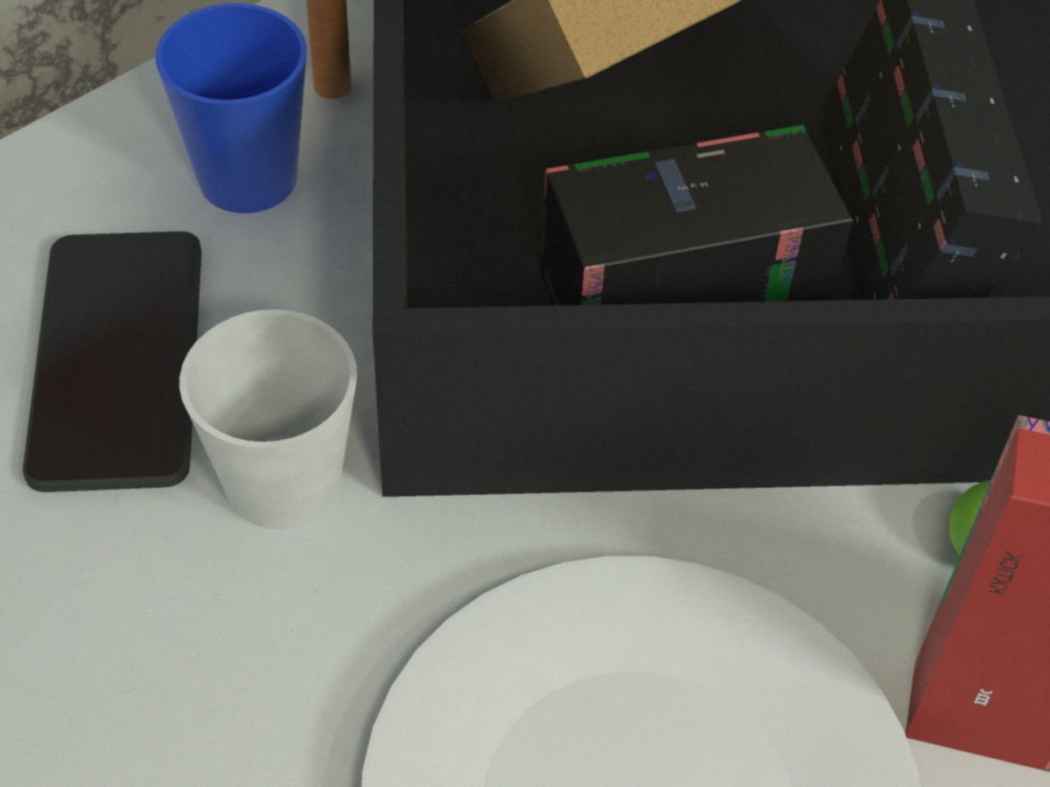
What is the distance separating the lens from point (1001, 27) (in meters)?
1.034

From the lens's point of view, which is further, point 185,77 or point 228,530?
point 185,77

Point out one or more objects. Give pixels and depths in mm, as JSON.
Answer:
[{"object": "box", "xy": [696, 225], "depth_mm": 827}, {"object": "cup", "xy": [273, 400], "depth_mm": 820}]

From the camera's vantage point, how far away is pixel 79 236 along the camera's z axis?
0.904m

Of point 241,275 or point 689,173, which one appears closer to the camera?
point 689,173

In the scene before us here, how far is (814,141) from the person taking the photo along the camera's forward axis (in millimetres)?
971

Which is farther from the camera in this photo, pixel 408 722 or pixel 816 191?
pixel 816 191

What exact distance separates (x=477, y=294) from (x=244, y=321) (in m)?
0.152

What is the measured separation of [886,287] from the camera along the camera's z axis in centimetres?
86.6

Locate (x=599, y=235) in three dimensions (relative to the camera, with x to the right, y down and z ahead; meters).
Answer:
(0.035, -0.074, 0.821)

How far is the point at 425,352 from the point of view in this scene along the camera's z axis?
0.738 meters

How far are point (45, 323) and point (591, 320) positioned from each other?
11.65 inches

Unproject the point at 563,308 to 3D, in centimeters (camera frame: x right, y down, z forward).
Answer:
(1.6, -3.6, 73.7)

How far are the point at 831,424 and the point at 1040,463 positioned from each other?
0.181 meters

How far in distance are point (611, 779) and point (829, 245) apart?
279 mm

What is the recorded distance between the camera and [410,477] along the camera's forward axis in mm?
810

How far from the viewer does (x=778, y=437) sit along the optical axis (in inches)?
31.47

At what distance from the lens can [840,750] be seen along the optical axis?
2.413ft
